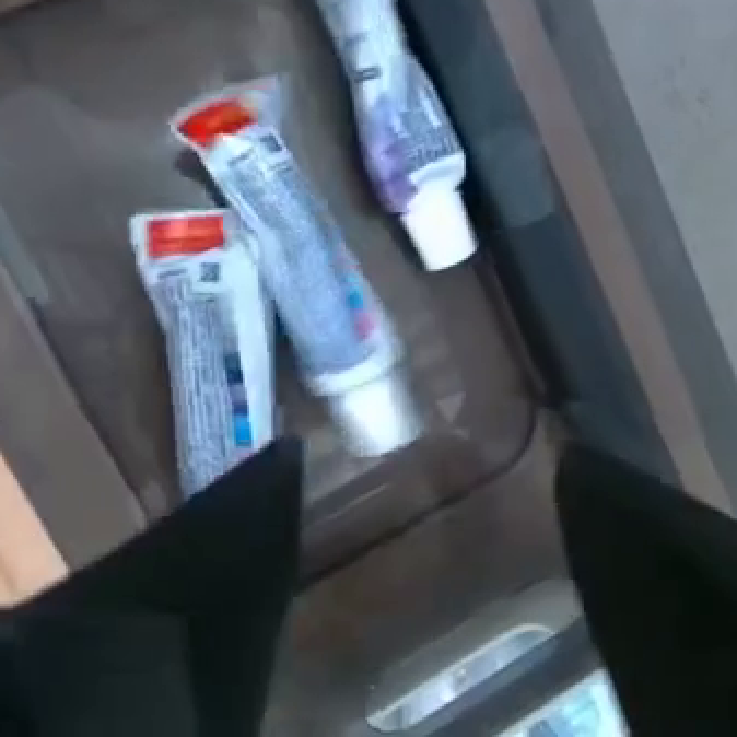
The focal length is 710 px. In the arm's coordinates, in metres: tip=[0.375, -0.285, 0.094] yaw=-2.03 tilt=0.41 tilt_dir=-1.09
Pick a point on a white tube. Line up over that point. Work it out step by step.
White tube: at (195, 259)
Where the gripper would land: (311, 399)
Offset right in the image: about -0.033 m
Offset up in the image: about 0.038 m
Image right, in the arm's axes = (cos(yaw), sin(yaw)) = (cos(-2.03), sin(-2.03)) = (-0.443, -0.896)
Image up, in the arm's axes = (-sin(yaw), cos(yaw)) = (0.896, -0.443)
Move = offset right * image right + offset up * image up = -0.033 * (-0.443, -0.896) + 0.038 * (0.896, -0.443) = (0.049, 0.013) m
Goal = tip + move = (0.375, -0.285) + (0.049, 0.013) = (0.424, -0.272) m
Distance to move = sqrt(0.049^2 + 0.013^2) = 0.051 m
Lined up to begin with (within 0.02 m)? 0.051 >= 0.02, so no
